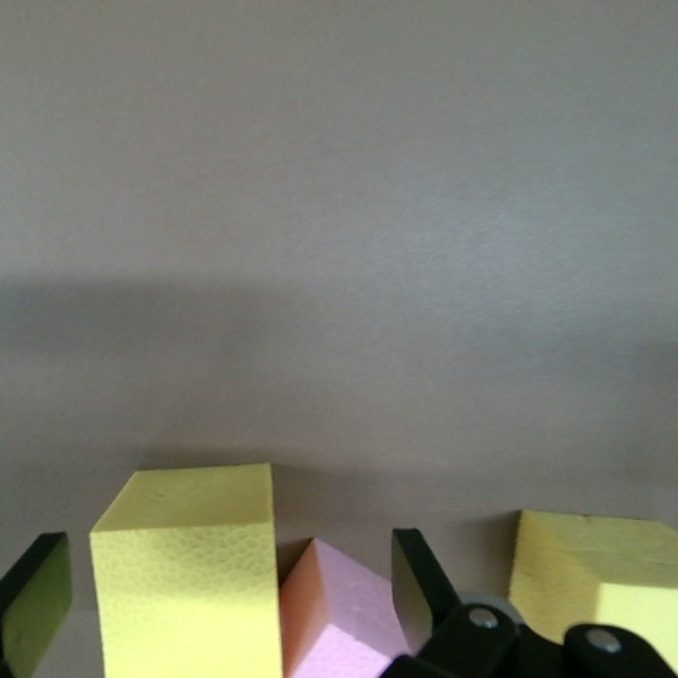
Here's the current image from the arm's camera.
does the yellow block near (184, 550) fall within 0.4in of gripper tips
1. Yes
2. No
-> 2.
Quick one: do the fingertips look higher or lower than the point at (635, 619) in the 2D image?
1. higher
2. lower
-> 1.
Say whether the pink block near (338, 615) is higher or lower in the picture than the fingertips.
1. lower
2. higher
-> 1.
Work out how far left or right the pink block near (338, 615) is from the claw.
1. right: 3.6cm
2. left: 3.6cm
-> 1.
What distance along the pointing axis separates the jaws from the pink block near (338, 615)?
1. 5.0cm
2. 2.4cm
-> 2.
